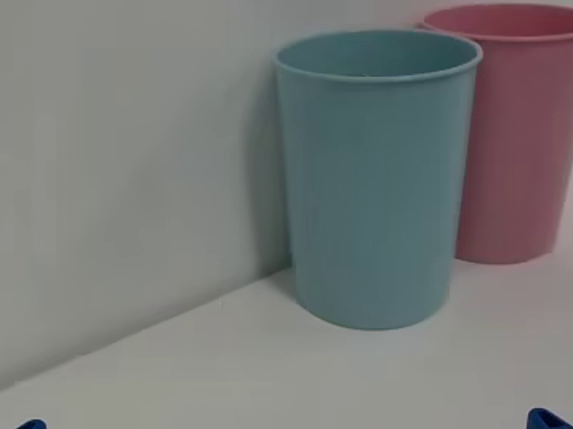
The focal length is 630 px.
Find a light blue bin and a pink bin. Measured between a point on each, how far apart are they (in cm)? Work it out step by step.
Light blue bin: pixel (375, 178), depth ≈ 47.9 cm
Pink bin: pixel (520, 132), depth ≈ 55.7 cm
Gap across the image ≈ 14.9 cm
Depth gap = 55.7 - 47.9 = 7.8 cm
Distance = √(gap across the image² + depth gap²) = √(14.9² + 7.8²) = 16.8 cm
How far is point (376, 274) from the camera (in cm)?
52.5
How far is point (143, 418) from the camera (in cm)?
48.0
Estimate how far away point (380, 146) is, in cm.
46.3
